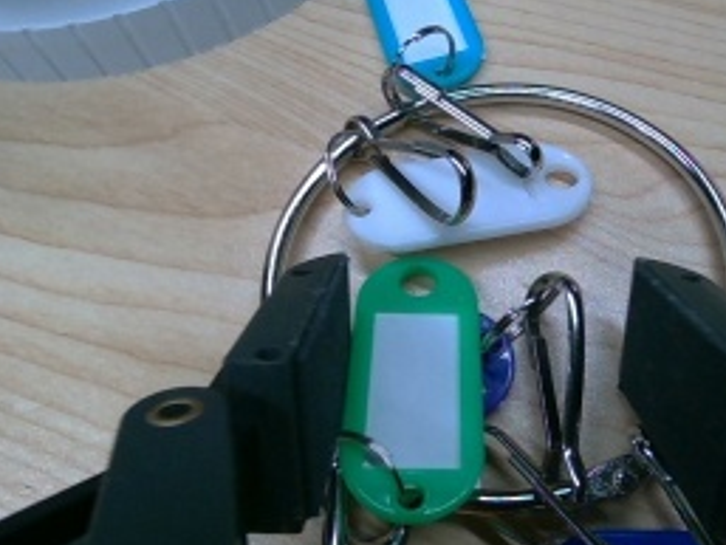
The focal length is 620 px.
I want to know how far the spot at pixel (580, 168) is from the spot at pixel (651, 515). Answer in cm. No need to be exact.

7 centimeters

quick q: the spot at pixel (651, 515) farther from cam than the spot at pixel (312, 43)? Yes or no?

No

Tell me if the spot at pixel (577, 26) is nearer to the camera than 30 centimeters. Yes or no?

Yes

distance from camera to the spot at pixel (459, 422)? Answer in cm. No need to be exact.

10 centimeters

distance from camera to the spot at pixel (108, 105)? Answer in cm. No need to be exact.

15 centimeters

